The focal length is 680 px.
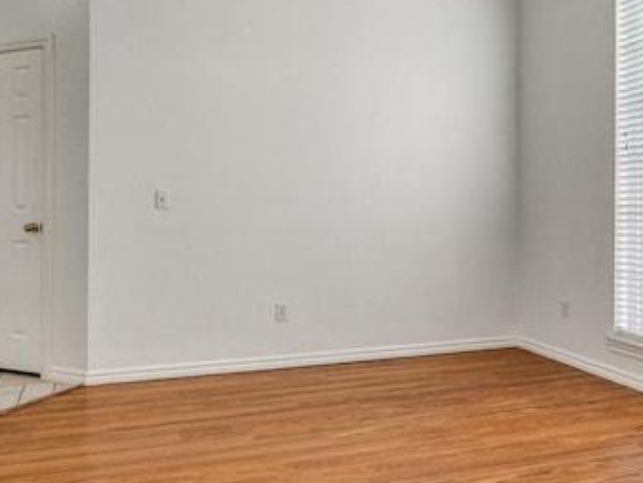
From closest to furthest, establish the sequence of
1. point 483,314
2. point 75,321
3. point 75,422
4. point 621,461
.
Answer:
point 621,461 → point 75,422 → point 75,321 → point 483,314

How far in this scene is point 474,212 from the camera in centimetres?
522

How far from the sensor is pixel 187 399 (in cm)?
413

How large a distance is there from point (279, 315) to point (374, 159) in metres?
1.30

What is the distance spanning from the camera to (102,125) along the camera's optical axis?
4365mm

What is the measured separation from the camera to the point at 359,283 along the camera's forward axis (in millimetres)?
4976

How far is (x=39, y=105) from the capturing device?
4514 millimetres

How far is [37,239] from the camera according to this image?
461cm

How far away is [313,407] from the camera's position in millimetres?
3960

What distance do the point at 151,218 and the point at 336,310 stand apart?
1.43 m

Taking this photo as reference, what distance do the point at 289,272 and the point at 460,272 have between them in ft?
4.44

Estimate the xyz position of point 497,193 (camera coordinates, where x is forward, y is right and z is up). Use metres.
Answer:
(5.27, 1.38, 0.38)

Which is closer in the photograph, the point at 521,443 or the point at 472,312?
the point at 521,443

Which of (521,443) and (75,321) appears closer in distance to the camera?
(521,443)

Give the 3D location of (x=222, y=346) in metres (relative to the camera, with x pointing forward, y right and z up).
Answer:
(4.72, -0.65, -0.69)

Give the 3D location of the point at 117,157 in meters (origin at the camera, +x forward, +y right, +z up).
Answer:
(4.41, -1.28, 0.54)

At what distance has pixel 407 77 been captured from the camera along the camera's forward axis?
498 cm

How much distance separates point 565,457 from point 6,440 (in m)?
2.66

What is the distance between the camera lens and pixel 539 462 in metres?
3.06

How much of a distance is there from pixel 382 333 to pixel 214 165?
172 centimetres

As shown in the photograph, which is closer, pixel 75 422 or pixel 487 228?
pixel 75 422

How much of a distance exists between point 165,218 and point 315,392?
1474 mm

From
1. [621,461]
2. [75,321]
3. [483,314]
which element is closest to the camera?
[621,461]
